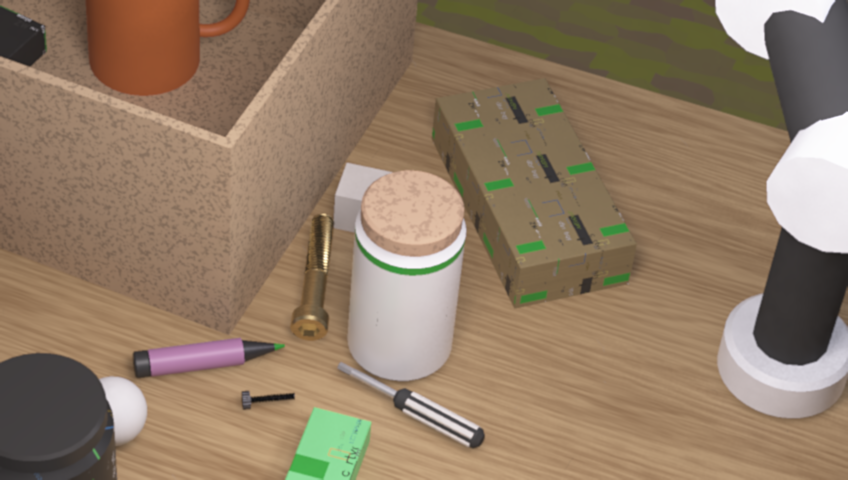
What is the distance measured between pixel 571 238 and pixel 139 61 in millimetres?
339

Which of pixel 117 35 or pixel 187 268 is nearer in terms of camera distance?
pixel 187 268

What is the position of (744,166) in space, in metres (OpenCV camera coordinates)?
(0.230, -0.053, 1.538)

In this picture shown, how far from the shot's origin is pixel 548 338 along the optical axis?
141.2 centimetres

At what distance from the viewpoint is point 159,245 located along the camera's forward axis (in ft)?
4.463

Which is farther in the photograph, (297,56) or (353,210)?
(353,210)

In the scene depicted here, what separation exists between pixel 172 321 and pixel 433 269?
0.658ft

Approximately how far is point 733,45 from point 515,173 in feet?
5.155

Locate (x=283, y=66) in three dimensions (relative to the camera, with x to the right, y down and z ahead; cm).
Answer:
(-8.7, -10.7, 132.4)

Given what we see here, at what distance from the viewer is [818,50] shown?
1158 mm

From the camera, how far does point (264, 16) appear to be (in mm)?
1608

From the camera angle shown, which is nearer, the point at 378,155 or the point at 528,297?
the point at 528,297

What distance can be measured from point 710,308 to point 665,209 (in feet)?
0.309

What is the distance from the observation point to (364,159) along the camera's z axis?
1.515m

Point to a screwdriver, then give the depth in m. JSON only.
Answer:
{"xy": [425, 411], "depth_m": 1.344}

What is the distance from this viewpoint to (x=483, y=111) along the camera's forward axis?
4.911 ft

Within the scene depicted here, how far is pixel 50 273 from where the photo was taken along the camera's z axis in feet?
4.658

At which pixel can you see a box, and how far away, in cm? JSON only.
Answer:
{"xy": [532, 193], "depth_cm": 144.5}

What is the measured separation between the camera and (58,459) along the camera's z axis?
1183mm
